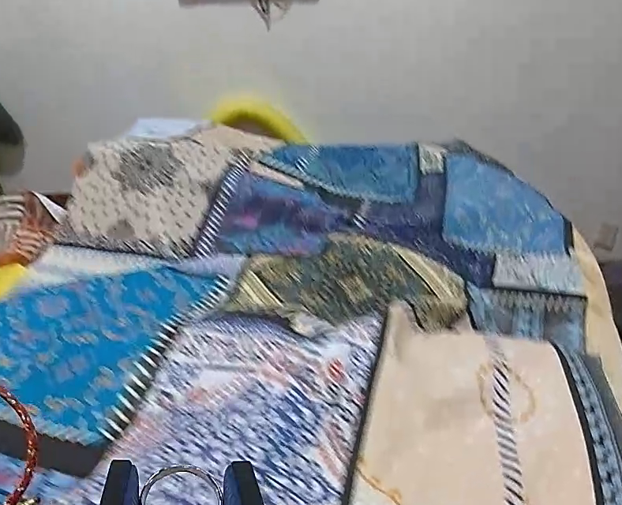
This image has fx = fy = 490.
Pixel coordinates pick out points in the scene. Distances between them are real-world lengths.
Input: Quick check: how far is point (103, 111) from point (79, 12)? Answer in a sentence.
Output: The real-world distance between point (103, 111) and point (79, 12) is approximately 1.2 ft.
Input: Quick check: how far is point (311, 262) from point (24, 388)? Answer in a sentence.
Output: The real-world distance between point (311, 262) and point (24, 388) is approximately 1.0 ft.
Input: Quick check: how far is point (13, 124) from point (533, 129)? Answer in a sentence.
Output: The real-world distance between point (13, 124) and point (533, 129) is approximately 5.8 ft.
